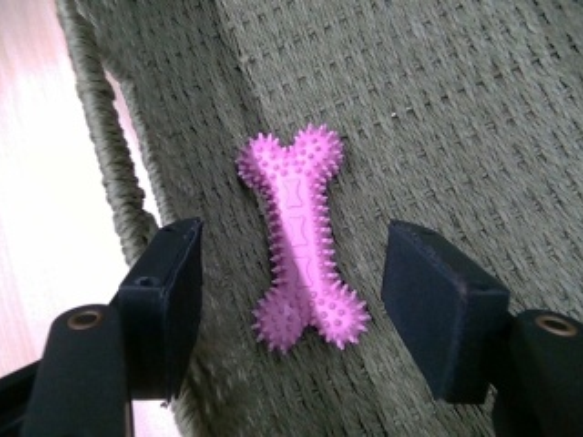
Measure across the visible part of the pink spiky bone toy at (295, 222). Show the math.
Actual span ≈ 9.3 cm
Endpoints: (284, 147), (312, 325)
Span in the image = sqrt((312 - 284)^2 + (325 - 147)^2) = 180 px
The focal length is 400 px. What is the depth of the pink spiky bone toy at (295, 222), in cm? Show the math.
Depth = focal length * actual span / span in the image = 400 * 9.3 / 180 = 20.7 cm
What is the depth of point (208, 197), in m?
0.243
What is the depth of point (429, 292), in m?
0.081
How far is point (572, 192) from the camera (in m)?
0.210
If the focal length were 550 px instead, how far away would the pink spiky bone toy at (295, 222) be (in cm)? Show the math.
Depth = focal length * actual span / span in the image = 550 * 9.3 / 180 = 28.4 cm
